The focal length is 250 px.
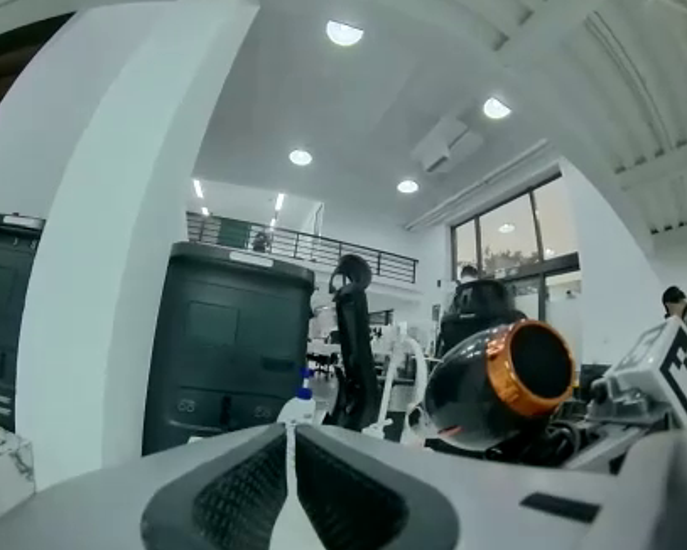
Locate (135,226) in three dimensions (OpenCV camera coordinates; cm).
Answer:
(-38.3, -10.0, 37.8)

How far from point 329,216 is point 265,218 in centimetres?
183.7

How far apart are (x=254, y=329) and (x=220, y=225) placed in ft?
20.58

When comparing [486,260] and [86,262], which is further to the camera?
[486,260]

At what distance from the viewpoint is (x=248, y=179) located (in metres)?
6.16

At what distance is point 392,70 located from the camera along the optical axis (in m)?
4.00

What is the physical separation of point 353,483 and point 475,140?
6.77 metres

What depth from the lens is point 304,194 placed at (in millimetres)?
6886

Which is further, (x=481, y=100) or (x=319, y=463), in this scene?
(x=481, y=100)

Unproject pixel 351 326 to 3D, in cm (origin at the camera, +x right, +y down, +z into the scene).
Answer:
(3.4, 19.0, 93.5)

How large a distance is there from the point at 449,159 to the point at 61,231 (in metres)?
6.90

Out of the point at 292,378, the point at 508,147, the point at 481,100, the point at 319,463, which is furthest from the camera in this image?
the point at 508,147

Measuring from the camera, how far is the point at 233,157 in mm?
5593

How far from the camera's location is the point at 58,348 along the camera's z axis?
27.0cm

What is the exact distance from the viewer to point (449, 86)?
168.26 inches

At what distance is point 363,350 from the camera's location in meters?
0.88

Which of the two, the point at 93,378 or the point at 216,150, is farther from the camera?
the point at 216,150

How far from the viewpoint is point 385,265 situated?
770.7 centimetres

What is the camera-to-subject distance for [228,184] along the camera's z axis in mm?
6025

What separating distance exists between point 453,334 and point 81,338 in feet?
4.90

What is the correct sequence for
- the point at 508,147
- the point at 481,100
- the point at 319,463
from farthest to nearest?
the point at 508,147 > the point at 481,100 > the point at 319,463

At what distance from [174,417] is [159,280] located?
0.41 meters

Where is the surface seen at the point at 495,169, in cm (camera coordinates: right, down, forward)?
(367.8, -251.6, 570.8)
